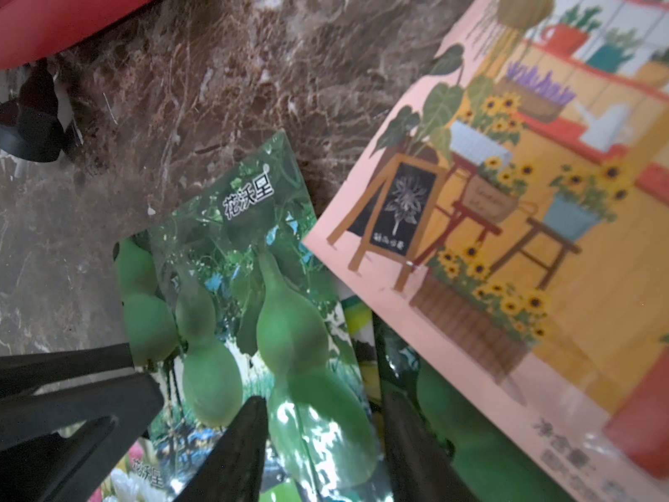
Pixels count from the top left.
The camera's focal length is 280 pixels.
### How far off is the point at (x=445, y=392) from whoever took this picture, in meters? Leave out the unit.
0.092

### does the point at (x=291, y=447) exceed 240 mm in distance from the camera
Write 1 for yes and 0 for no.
0

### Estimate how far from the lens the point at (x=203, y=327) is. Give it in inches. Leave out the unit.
5.0

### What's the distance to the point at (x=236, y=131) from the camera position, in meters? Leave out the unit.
0.130

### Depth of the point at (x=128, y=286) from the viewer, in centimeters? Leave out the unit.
14.2

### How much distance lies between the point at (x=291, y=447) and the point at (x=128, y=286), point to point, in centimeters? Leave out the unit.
11.1

